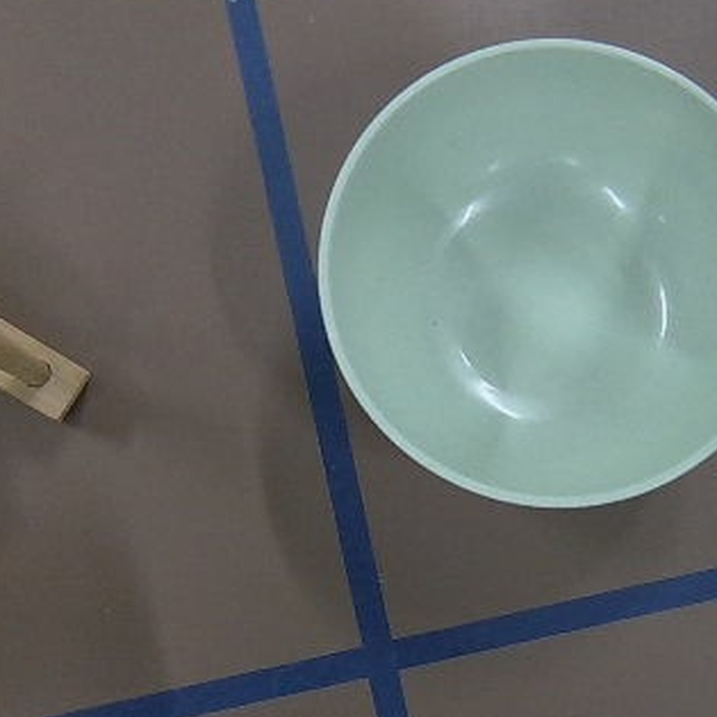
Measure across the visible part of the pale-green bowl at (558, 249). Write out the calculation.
True size ≈ 13.3 cm
Edge pixels: (556, 39), (556, 506)
Apparent size = 506 - 39 = 467 px
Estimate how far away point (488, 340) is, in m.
0.340
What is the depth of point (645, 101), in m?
0.308
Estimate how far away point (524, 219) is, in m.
0.341
